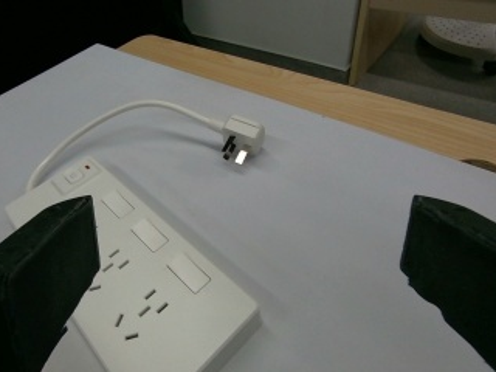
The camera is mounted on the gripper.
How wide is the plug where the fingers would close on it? 34 millimeters
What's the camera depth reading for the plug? 296 millimeters
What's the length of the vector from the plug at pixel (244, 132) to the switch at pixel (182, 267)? 133 millimeters
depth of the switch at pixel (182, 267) 221 millimeters
